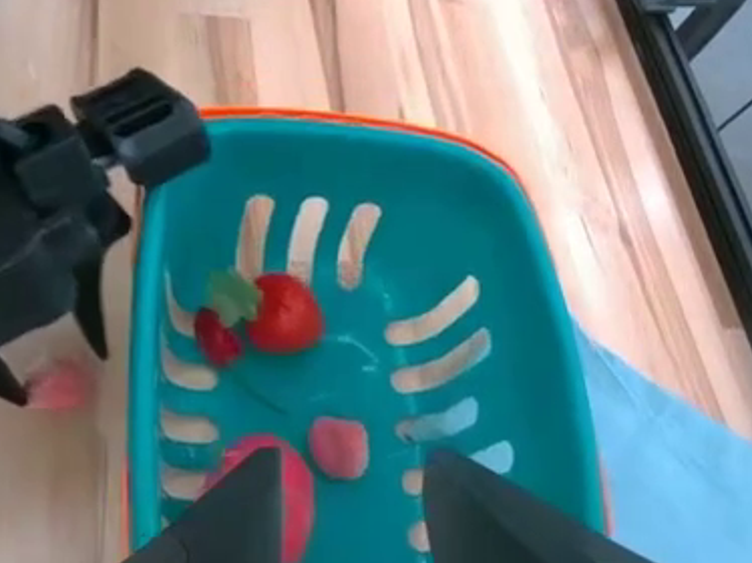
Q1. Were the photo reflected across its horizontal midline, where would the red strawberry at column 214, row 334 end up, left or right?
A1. left

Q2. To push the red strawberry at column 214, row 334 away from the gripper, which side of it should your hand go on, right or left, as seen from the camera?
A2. right

